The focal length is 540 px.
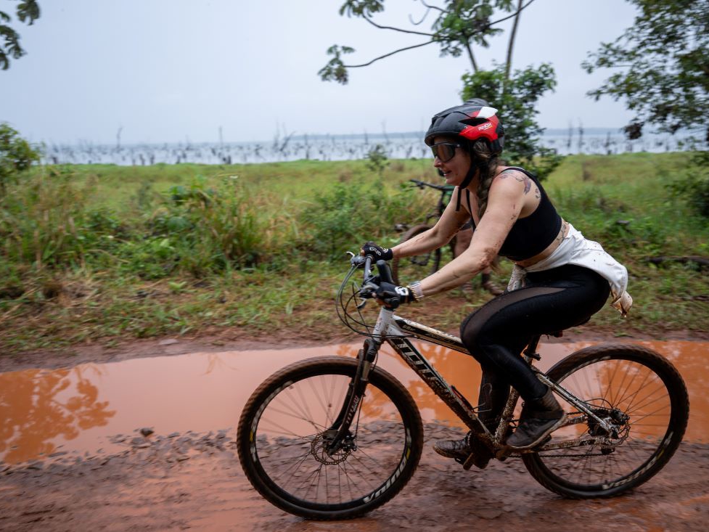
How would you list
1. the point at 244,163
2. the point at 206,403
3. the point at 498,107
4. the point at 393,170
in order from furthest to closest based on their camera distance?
1. the point at 244,163
2. the point at 393,170
3. the point at 498,107
4. the point at 206,403

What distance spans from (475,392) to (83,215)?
5996 millimetres

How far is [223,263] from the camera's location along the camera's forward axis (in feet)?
22.8

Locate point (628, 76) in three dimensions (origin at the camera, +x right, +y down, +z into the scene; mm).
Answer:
(4246, -2932, 8317)

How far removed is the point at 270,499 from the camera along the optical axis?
9.09 feet

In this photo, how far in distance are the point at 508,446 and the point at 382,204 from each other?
5.74 meters

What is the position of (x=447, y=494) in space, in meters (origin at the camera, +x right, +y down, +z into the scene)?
(0.51, 1.25, 2.96)

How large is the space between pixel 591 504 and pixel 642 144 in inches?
800

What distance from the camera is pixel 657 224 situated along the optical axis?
7914 mm

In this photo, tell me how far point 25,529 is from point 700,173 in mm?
10379

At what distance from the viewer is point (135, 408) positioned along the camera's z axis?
4.05 meters

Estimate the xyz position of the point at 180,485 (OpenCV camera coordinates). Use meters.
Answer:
(-1.00, 1.26, 3.11)

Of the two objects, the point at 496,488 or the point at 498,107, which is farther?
the point at 498,107

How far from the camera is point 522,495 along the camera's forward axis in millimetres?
2965

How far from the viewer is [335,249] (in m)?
7.38

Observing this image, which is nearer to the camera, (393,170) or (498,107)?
(498,107)

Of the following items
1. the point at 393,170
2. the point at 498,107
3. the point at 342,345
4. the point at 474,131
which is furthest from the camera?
the point at 393,170

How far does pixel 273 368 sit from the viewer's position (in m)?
4.61

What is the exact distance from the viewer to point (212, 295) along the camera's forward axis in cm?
609

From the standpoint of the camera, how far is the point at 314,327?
5.30 meters

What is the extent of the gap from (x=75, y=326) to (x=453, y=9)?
660cm

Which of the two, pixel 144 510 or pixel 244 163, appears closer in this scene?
pixel 144 510

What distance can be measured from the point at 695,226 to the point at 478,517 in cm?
713
